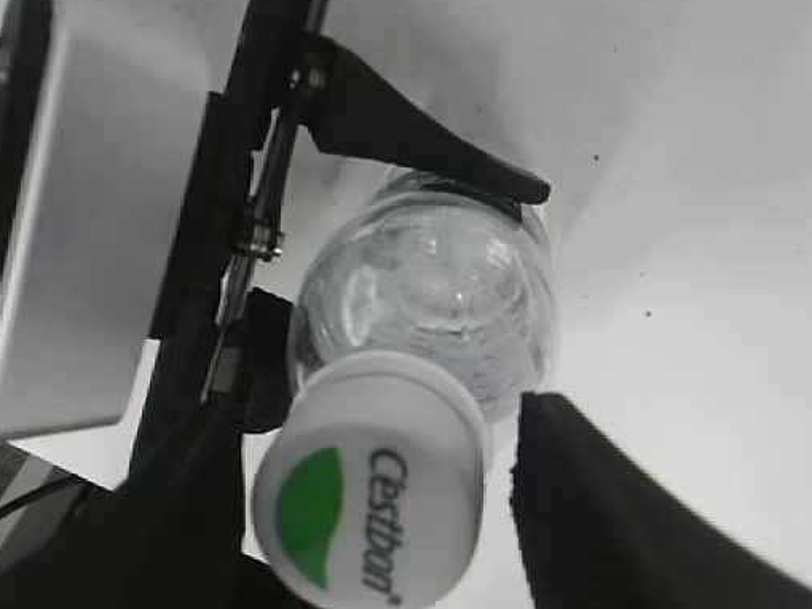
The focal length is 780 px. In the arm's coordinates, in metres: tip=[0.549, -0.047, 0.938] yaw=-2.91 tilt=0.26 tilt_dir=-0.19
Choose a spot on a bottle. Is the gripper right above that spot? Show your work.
Bottle: at (421, 335)
Where the gripper would land: (380, 456)
Offset right in the image ~ -0.001 m
Offset up in the image ~ 0.005 m
Image right, in the arm's axes = (cos(yaw), sin(yaw)) = (cos(-2.91), sin(-2.91)) = (-0.973, -0.230)
Image up, in the arm's axes = (-sin(yaw), cos(yaw)) = (0.230, -0.973)
Move = offset right * image right + offset up * image up = -0.001 * (-0.973, -0.230) + 0.005 * (0.230, -0.973) = (0.002, -0.005) m
Target = tip + move = (0.549, -0.047) + (0.002, -0.005) = (0.551, -0.052) m
Distance to move = sqrt(0.002**2 + (-0.005)**2) = 0.005 m
Lined up (within 0.02 m)? 0.005 < 0.02, so yes
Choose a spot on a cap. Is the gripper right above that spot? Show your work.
Cap: at (369, 491)
Where the gripper would land: (380, 456)
Offset right in the image ~ 0.003 m
Offset up in the image ~ 0.008 m (measured in the arm's xy plane; from this camera angle, the point appears below the landing spot)
Image right, in the arm's axes = (cos(yaw), sin(yaw)) = (cos(-2.91), sin(-2.91)) = (-0.973, -0.230)
Image up, in the arm's axes = (-sin(yaw), cos(yaw)) = (0.230, -0.973)
Move = offset right * image right + offset up * image up = 0.003 * (-0.973, -0.230) + 0.008 * (0.230, -0.973) = (-0.001, -0.008) m
Target = tip + move = (0.549, -0.047) + (-0.001, -0.008) = (0.548, -0.055) m
Distance to move = sqrt((-0.001)**2 + (-0.008)**2) = 0.008 m
Lined up (within 0.02 m)? 0.008 < 0.02, so yes
